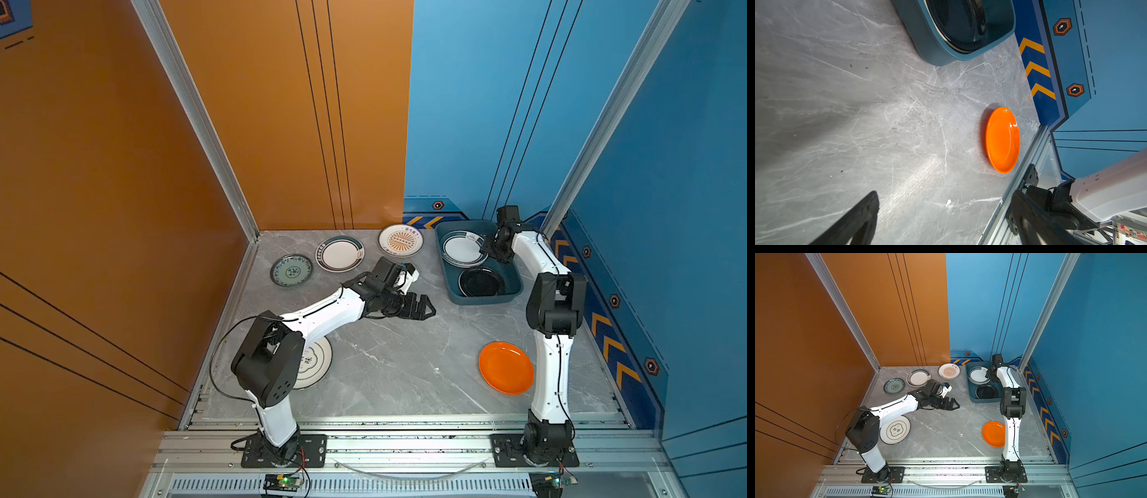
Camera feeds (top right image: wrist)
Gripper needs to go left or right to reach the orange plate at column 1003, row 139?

right

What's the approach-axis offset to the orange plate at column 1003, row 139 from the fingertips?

9 in

